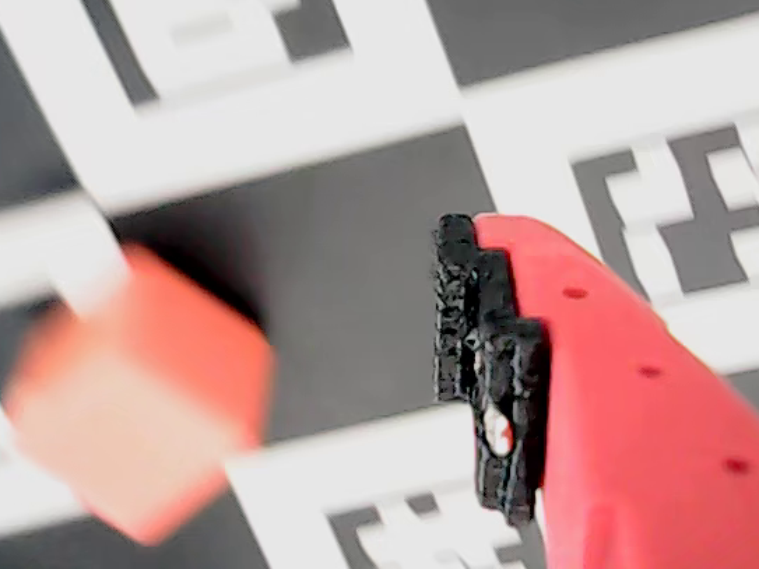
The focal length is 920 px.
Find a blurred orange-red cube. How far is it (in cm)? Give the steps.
Pixel: (137, 396)
Edges: (64, 481), (224, 305)
Span in the image = √((224 − 64)² + (481 − 305)²) = 238 px
Real span ≈ 3.8 cm
Distance from the camera = focal length × real span ÷ span in the image = 920 × 3.8 ÷ 238 = 14.7 cm
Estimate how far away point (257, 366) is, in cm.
15.2
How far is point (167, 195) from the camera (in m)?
0.151
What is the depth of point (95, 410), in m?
0.138
